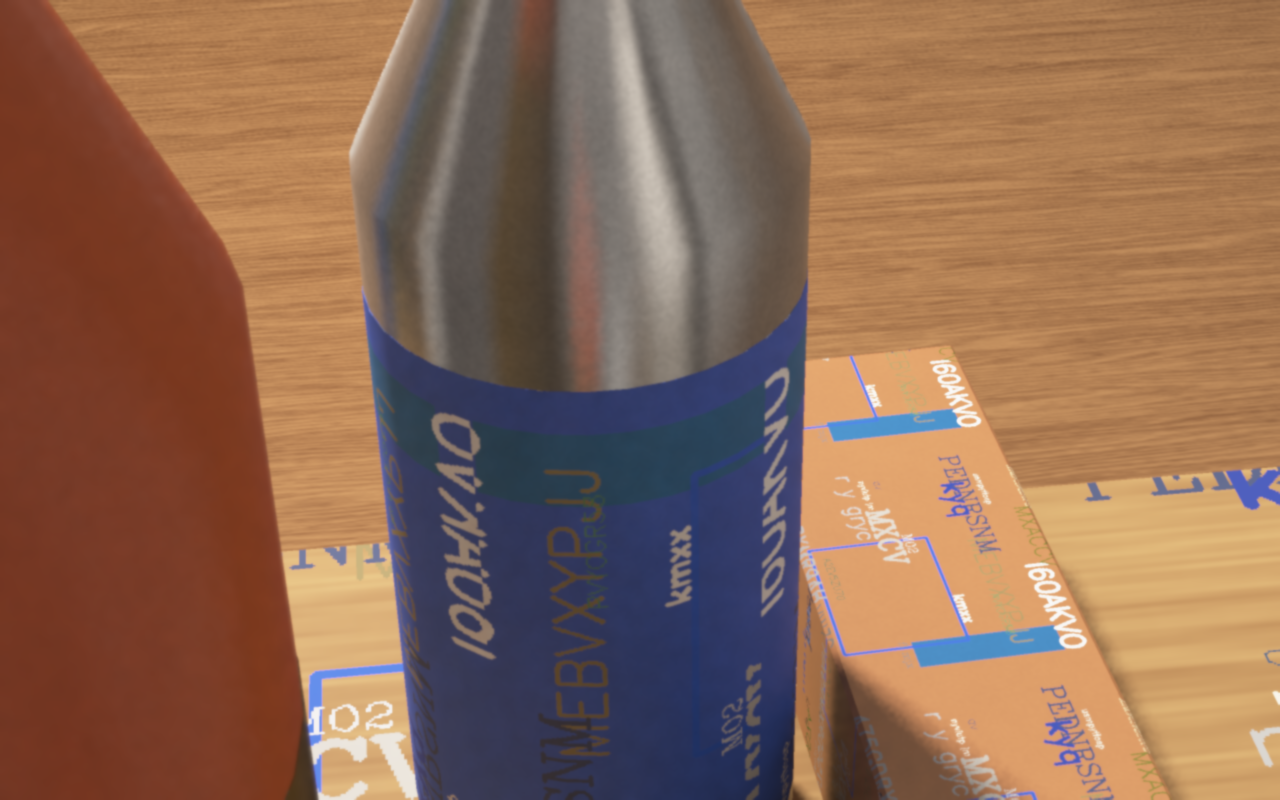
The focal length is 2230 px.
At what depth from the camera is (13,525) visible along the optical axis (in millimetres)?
131

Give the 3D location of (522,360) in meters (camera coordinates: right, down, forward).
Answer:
(-0.015, -0.005, 0.279)

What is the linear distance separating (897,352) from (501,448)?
5.71 inches

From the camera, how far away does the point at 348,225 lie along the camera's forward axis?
191.7cm

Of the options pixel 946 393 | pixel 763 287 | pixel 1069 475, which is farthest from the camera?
pixel 1069 475

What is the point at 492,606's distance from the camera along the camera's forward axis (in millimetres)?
305

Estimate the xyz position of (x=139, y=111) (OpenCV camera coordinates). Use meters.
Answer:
(-0.469, -0.270, 2.092)

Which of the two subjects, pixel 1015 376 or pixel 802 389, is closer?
pixel 802 389

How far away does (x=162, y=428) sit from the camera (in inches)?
5.56

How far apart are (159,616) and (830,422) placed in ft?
0.867

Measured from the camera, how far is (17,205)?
133 mm

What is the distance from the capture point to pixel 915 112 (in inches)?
81.15

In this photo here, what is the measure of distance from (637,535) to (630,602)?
0.011 metres

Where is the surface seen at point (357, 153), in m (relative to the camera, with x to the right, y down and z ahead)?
(-0.037, -0.032, 0.289)

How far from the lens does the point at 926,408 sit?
402mm

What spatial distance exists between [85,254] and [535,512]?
0.158 meters

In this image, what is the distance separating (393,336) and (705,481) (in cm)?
4.5

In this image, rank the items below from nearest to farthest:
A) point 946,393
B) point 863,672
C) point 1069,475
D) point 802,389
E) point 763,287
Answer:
point 763,287 → point 802,389 → point 863,672 → point 946,393 → point 1069,475

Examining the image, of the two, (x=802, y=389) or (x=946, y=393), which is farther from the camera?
(x=946, y=393)

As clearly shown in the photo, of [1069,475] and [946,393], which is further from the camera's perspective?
[1069,475]

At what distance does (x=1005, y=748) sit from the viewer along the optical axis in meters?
0.332

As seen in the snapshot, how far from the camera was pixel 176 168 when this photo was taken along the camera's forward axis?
200.3cm
